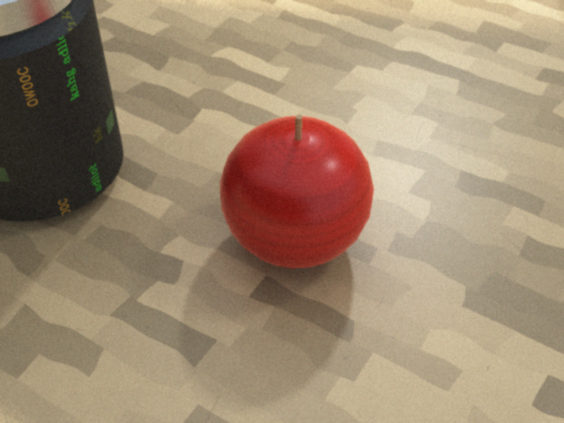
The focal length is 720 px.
- Camera-to-point at (322, 114) range?
- 36.6 cm
- quick check: the point at (377, 183) or the point at (319, 152) closer to cam?
- the point at (319, 152)
- Which one's further back, the point at (495, 359) or the point at (309, 103)?
- the point at (309, 103)
- Out of the point at (325, 143) and the point at (217, 9), which one is the farther away?
- the point at (217, 9)
- how far the point at (325, 143) from the point at (322, 114)
- 10.1 cm
